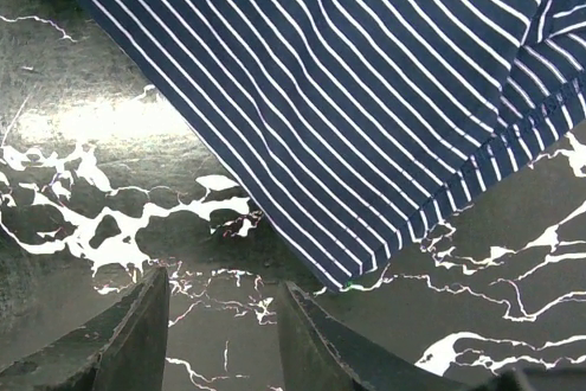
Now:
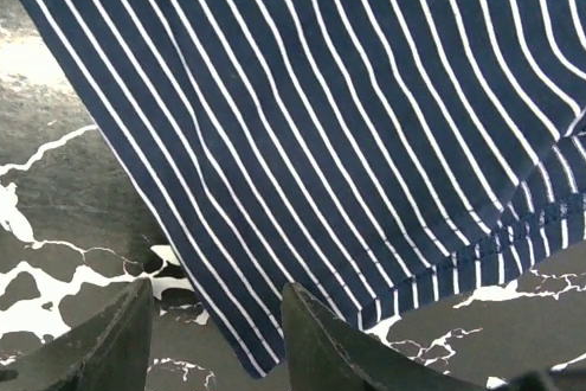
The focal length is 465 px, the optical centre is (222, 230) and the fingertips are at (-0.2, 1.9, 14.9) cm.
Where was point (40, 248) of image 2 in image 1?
[116, 194]
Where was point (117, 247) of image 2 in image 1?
[173, 182]
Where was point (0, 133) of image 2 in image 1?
[80, 113]
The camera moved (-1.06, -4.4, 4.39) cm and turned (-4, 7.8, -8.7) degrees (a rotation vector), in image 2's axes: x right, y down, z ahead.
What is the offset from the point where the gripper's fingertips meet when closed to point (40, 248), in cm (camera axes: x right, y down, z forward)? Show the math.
Match in image 1: (116, 194)
Lens distortion: small
With the camera's turn undone = (116, 194) rotated by (4, -7.8, 8.7) degrees = (55, 138)
Parallax in y = 138 - 248 = -110 px
Pixels from centre = 138 - 230 = -92 px
Depth = (focal length * move down - pixels from centre * move ahead) / parallax = (465 * (-4.4) - (-92) * 4.39) / (-110) = (-2046 - (-403.88)) / (-110) = -1642.12 / (-110) = 14.9 cm
Right of the camera = (x - centre x) * depth / focal length = (40 - 222) * 14.9 / 465 = -5.8 cm
Down from the camera = (y - centre y) * depth / focal length = (248 - 230) * 14.9 / 465 = 0.6 cm
Offset = (right, down, depth) - fingertips = (-5.8, 0.6, 14.9) - (-0.2, 1.9, 14.9) = (-5.6, -1.3, 0.0) cm
If I closed now, would that point be between the fingertips? no
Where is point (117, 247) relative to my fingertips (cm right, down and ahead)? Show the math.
Match in image 1: (173, 182)
Lens distortion: small
With the camera's turn undone = (173, 182) rotated by (4, -7.8, 8.7) degrees = (118, 135)
Parallax in y = 135 - 247 = -112 px
Pixels from centre = 135 - 230 = -95 px
Depth = (focal length * move down - pixels from centre * move ahead) / parallax = (465 * (-4.4) - (-95) * 4.39) / (-112) = (-2046 - (-417.05)) / (-112) = -1628.95 / (-112) = 14.5 cm
Right of the camera = (x - centre x) * depth / focal length = (117 - 222) * 14.5 / 465 = -3.3 cm
Down from the camera = (y - centre y) * depth / focal length = (247 - 230) * 14.5 / 465 = 0.5 cm
Offset = (right, down, depth) - fingertips = (-3.3, 0.5, 14.5) - (-0.2, 1.9, 14.9) = (-3.1, -1.4, -0.4) cm
If I closed now, would that point be between the fingertips? maybe
